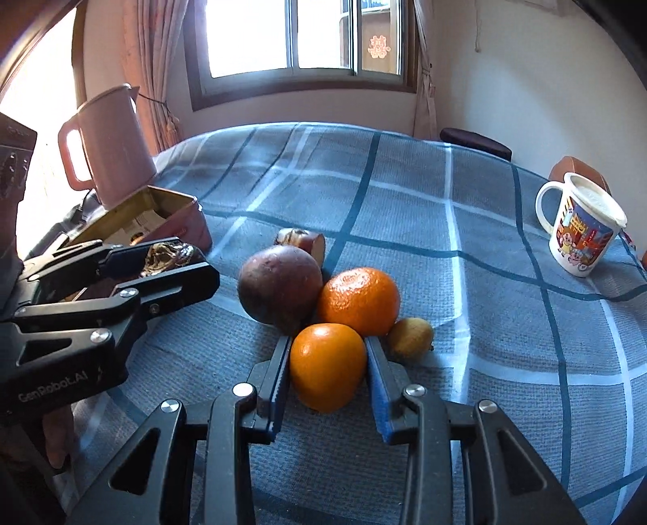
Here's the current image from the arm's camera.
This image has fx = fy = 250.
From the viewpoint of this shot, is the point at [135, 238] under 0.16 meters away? No.
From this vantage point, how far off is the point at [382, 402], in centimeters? 7.4 centimeters.
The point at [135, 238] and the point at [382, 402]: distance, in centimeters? 31.4 centimeters.
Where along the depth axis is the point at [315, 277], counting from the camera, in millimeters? 139 millimeters.
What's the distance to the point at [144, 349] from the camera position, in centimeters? 13.5 centimeters.
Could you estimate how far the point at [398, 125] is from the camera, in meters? 1.749 meters.
